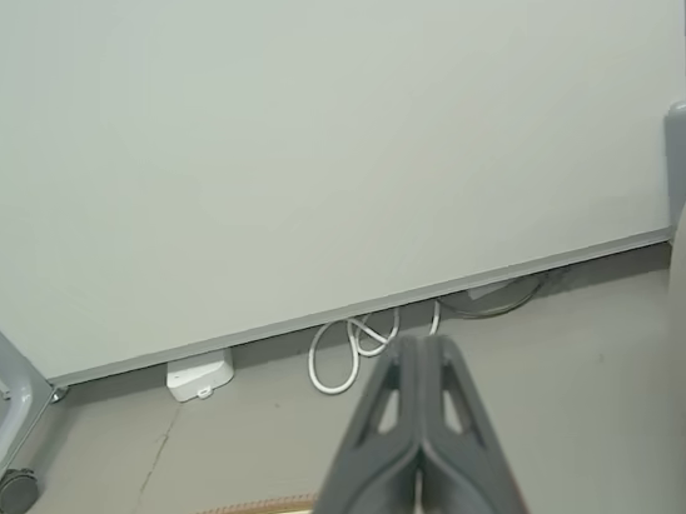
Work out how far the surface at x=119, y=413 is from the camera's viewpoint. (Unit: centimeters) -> approximately 97.0 centimeters
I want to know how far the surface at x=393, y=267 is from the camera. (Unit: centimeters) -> approximately 80.1 centimeters
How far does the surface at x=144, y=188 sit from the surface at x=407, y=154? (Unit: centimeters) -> approximately 31.2 centimeters
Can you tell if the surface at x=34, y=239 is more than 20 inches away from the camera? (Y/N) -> Y
